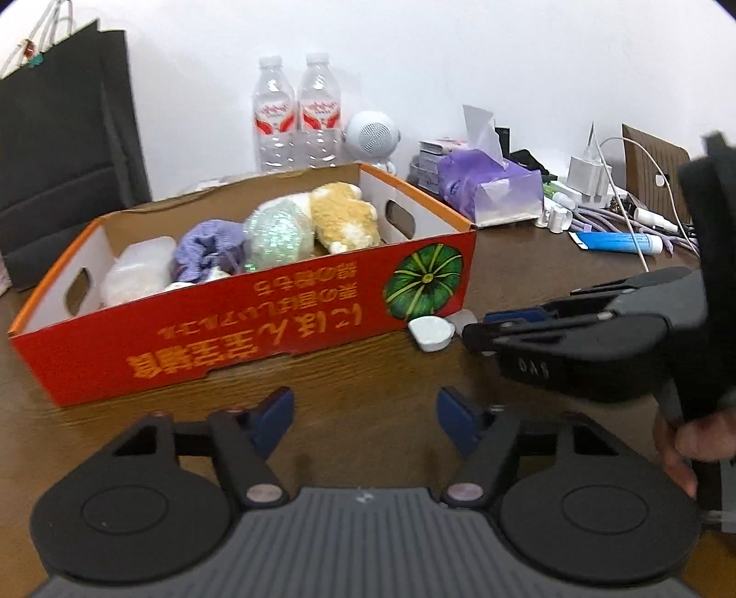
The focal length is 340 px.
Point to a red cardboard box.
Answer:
(258,318)

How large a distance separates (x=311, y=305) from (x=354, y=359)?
0.047 meters

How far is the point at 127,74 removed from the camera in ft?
1.021

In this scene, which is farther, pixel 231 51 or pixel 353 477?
pixel 231 51

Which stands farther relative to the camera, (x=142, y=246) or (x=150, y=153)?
(x=150, y=153)

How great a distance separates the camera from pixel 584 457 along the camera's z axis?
0.062 meters

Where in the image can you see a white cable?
(630, 228)

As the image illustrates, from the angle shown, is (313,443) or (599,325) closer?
(599,325)

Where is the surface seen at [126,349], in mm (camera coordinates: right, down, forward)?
(-144, 25, 168)

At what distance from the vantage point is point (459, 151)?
1.406ft

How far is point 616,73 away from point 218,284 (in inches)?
39.10

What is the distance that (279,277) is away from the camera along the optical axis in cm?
18.3

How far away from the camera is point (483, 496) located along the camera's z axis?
2.26 inches

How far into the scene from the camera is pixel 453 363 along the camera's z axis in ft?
0.711

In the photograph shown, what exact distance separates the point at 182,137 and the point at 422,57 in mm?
401

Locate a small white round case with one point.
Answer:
(430,334)

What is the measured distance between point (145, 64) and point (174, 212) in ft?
0.882

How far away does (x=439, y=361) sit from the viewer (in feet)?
0.715

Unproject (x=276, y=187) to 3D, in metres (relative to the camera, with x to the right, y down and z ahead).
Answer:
(-0.103, -0.138, 0.367)

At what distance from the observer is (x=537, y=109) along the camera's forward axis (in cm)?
55.6
